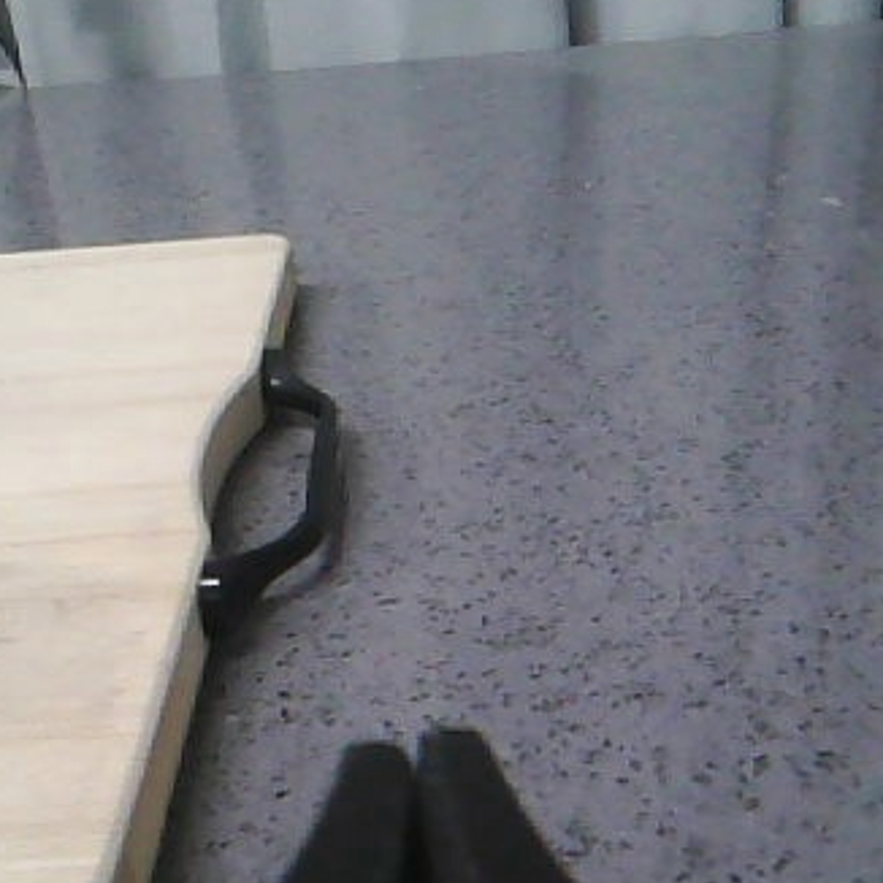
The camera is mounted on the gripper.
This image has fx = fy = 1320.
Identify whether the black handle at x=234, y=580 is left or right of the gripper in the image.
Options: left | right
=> left
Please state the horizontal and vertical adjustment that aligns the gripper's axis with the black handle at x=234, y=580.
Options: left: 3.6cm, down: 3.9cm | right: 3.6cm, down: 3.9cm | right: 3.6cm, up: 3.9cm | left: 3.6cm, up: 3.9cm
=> left: 3.6cm, down: 3.9cm
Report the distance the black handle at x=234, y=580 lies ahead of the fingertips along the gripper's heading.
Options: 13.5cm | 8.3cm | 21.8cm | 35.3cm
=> 13.5cm
